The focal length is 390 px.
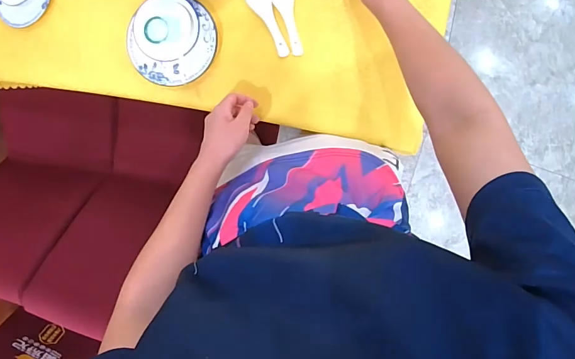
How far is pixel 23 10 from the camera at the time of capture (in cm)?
58.1

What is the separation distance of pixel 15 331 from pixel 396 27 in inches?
57.41

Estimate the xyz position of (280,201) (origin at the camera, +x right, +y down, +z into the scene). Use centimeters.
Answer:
(-0.8, 2.7, 47.8)

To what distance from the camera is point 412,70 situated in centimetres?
40.7

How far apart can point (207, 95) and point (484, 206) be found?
512mm

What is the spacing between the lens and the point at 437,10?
593 millimetres

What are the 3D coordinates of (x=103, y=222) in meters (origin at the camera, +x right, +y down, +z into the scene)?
(-0.408, 0.097, 0.789)

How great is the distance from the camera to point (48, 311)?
621mm

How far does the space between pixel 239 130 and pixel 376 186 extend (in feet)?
0.708

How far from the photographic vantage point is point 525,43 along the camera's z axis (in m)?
1.253

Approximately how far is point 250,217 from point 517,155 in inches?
12.23

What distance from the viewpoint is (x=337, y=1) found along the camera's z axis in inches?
22.92

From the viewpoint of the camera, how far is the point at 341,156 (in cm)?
54.0

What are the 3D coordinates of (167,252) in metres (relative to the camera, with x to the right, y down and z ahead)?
(-0.140, 0.087, 0.433)

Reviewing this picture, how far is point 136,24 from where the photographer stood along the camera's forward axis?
0.555 metres

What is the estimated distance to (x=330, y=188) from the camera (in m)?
0.481
